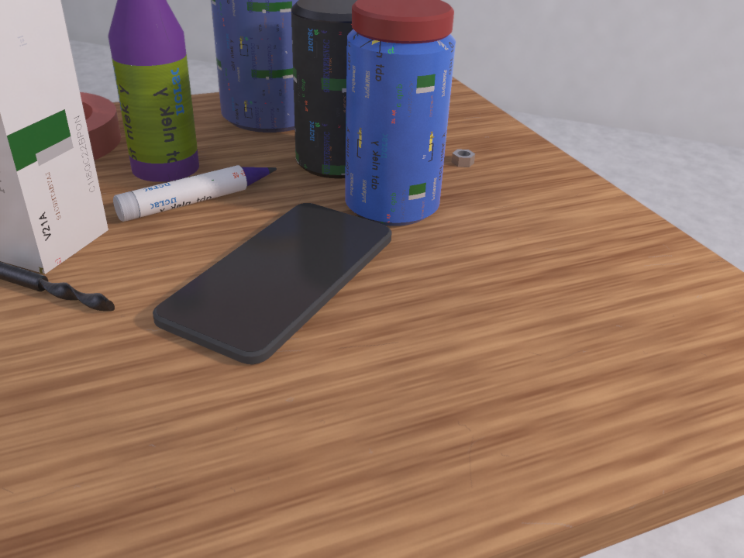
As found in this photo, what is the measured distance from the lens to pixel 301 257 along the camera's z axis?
1.396 ft

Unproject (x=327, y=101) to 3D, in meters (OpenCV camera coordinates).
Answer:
(-0.032, -0.127, 0.498)

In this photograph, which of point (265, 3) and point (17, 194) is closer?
point (17, 194)

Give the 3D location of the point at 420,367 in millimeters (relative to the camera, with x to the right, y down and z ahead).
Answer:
(25, 46, 358)

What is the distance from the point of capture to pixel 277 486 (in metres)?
0.293

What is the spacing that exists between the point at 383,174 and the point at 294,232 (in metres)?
0.068

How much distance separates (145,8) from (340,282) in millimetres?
231

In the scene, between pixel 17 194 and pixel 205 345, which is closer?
pixel 205 345

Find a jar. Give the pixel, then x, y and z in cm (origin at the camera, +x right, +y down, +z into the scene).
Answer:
[397,108], at (1.6, -10.4, 42.5)

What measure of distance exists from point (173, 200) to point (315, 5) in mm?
167

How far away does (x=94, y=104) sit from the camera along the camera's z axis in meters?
0.582

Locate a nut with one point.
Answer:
(463, 158)

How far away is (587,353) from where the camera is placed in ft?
1.221

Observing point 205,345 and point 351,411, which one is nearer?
point 351,411

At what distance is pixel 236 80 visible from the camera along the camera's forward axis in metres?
0.580

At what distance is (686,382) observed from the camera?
35.5 cm

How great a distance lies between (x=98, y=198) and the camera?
44.3cm

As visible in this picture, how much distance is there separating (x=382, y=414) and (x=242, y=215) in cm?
21.1

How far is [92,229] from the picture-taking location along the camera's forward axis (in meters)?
0.445
